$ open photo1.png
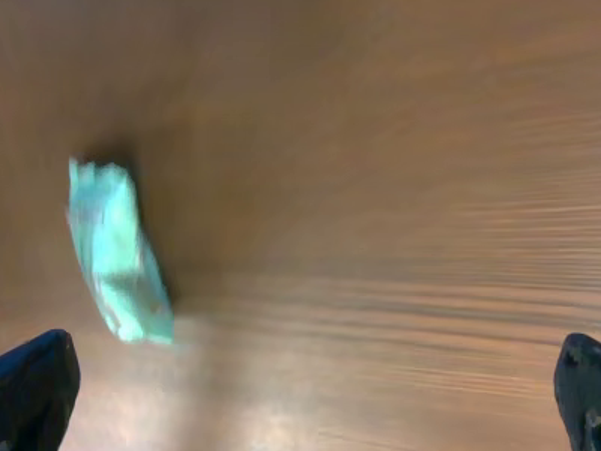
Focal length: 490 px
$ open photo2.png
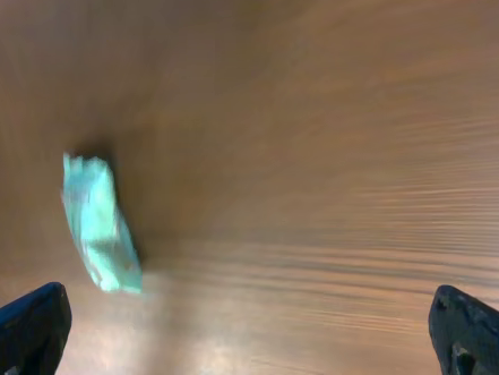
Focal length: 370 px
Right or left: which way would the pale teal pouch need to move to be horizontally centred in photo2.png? Right.
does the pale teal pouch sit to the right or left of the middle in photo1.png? Left.
